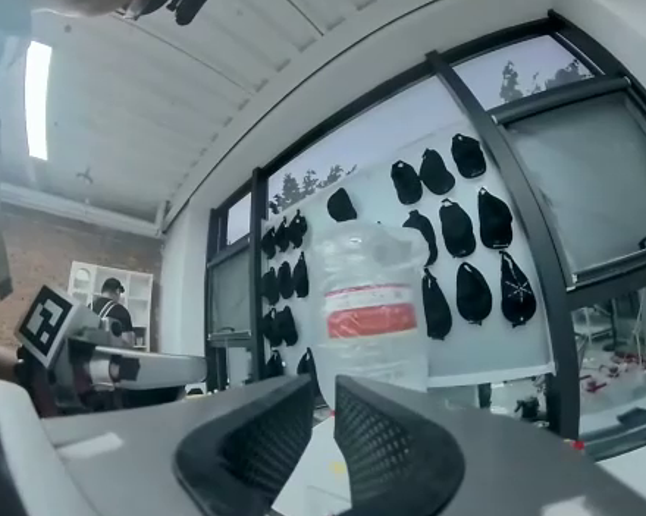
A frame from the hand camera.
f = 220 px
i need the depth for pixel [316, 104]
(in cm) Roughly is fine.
Around 145 cm.

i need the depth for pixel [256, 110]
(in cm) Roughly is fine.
Around 159 cm.

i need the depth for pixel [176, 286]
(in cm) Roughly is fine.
Around 218 cm.

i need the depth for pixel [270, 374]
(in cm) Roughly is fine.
Around 142 cm.

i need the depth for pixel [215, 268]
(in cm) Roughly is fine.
Around 225 cm.

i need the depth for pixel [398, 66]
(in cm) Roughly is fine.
Around 117 cm.

